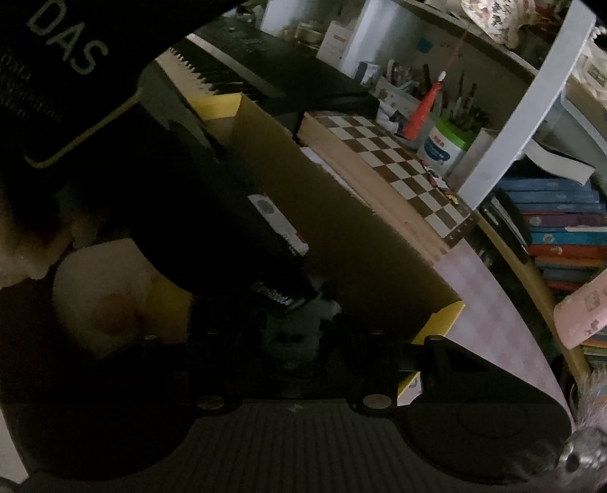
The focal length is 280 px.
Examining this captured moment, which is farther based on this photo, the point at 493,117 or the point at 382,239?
the point at 493,117

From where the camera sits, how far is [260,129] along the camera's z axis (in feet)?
0.681

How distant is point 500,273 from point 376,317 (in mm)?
376

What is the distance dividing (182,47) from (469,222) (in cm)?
75.6

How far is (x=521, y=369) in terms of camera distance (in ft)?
0.881

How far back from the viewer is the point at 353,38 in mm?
489

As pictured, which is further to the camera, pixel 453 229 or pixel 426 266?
pixel 453 229

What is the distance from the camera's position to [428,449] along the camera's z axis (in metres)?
0.039

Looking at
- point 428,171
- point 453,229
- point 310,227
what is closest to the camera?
point 310,227

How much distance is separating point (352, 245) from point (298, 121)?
30.0cm

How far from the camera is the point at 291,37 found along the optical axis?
700mm

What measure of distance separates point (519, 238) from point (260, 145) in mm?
427

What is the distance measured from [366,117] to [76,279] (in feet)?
1.582

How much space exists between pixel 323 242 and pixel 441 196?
0.248 metres

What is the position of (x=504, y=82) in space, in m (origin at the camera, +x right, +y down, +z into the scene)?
(0.469, -0.375, 0.406)

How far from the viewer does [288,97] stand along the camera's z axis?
41.6cm

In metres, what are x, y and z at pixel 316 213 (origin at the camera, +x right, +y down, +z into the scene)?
(0.017, -0.027, 0.197)

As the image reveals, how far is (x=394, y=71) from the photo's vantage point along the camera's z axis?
0.528 metres

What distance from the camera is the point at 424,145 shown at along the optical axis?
0.471m

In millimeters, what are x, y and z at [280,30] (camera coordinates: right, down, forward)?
(-40, -711, 707)

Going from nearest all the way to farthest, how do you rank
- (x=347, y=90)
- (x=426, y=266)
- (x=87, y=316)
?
(x=87, y=316)
(x=426, y=266)
(x=347, y=90)

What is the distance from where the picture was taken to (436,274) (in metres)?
0.145

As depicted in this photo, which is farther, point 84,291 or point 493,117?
point 493,117
